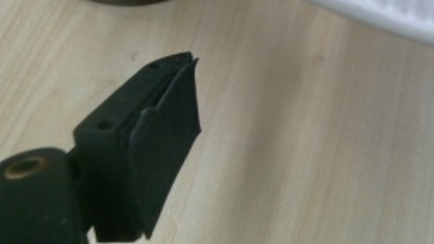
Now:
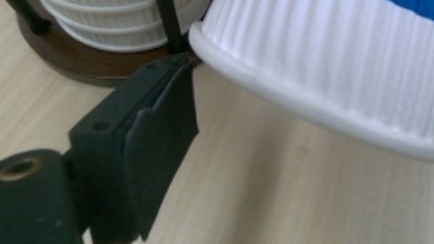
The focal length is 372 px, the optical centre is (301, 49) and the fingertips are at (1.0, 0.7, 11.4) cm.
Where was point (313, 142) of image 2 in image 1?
[328, 49]
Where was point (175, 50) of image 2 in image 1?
out of view
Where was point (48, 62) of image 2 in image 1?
out of view
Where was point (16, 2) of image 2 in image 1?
out of view
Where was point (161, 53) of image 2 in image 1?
out of view
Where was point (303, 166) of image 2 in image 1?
[318, 75]
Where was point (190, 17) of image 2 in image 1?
out of view
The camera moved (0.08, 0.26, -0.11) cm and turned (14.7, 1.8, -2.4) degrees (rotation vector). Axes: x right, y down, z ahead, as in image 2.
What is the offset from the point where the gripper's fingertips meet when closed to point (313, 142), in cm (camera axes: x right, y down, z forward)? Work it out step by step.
Match in image 1: (328, 49)
Lens distortion: small
With the camera's turn undone = (328, 49) rotated by (-14.7, -1.8, 2.4) degrees = (315, 147)
Parallax in y = 147 - 142 = 5 px, too small to triangulate
Estimated depth ≈ 17.6 cm
Right of the camera = (x - centre x) * depth / focal length = (313 - 301) * 17.6 / 372 = 0.6 cm
Down from the camera = (y - centre y) * depth / focal length = (142 - 49) * 17.6 / 372 = 4.4 cm
Offset = (right, down, depth) - fingertips = (0.6, 4.4, 17.6) - (1.0, 0.7, 11.4) = (-0.4, 3.7, 6.2) cm
Would closing now pinch that exact spot? no
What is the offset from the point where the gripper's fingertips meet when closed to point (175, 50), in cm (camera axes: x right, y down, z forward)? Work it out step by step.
Match in image 1: out of view, so can't triangulate
Estimated depth ≈ 17.4 cm
Right of the camera = (x - centre x) * depth / focal length = (175 - 301) * 17.4 / 372 = -5.9 cm
Down from the camera = (y - centre y) * depth / focal length = (50 - 49) * 17.4 / 372 = 0.0 cm
Offset = (right, down, depth) - fingertips = (-5.9, 0.0, 17.4) - (1.0, 0.7, 11.4) = (-6.9, -0.7, 6.0) cm
Would closing now pinch that exact spot? no
